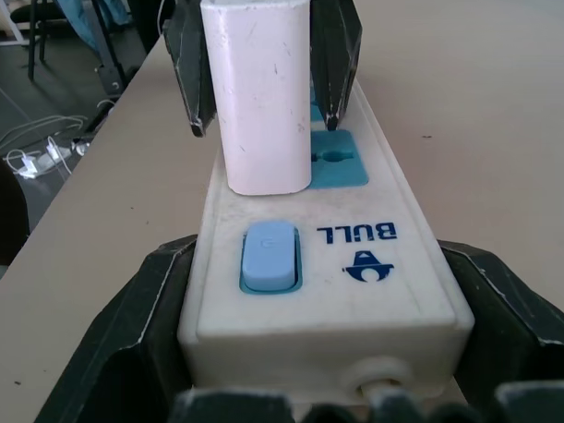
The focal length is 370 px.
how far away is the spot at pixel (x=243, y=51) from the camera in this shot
The spot at pixel (x=243, y=51) sits about 7.9 cm away.
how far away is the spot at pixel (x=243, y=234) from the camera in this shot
The spot at pixel (x=243, y=234) sits about 8.4 cm away.
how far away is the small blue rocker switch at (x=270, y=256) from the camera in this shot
The small blue rocker switch at (x=270, y=256) sits about 7.4 cm away.
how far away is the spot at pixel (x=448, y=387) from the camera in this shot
The spot at pixel (x=448, y=387) sits about 8.1 cm away.
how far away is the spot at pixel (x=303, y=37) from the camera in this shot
The spot at pixel (x=303, y=37) sits about 8.0 cm away.
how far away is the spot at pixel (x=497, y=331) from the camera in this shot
The spot at pixel (x=497, y=331) sits about 6.2 cm away.
